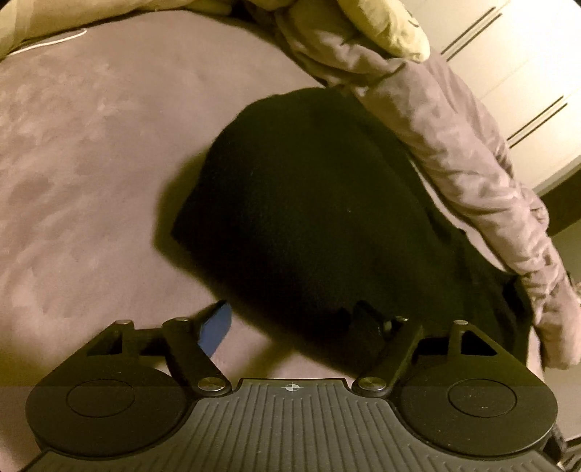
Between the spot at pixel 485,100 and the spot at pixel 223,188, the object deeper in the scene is the spot at pixel 485,100.
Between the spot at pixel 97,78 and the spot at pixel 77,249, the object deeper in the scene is the spot at pixel 97,78.
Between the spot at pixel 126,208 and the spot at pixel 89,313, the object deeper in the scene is the spot at pixel 126,208.
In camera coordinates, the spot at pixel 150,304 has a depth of 5.6 inches.
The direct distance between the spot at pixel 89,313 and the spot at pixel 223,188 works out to 4.2 inches.
